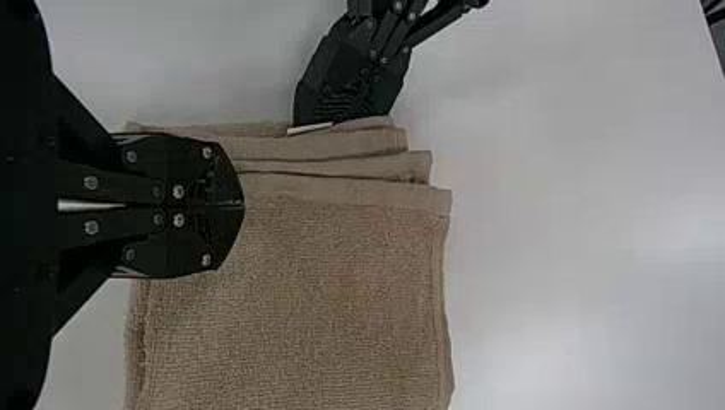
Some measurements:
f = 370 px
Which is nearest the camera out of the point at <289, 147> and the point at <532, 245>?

the point at <289, 147>

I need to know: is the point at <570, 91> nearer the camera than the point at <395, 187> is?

no

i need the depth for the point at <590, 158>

about 0.345 metres

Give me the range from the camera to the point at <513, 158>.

about 0.315 metres

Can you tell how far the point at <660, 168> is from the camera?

about 0.376 metres

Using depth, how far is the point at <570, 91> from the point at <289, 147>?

about 0.273 metres

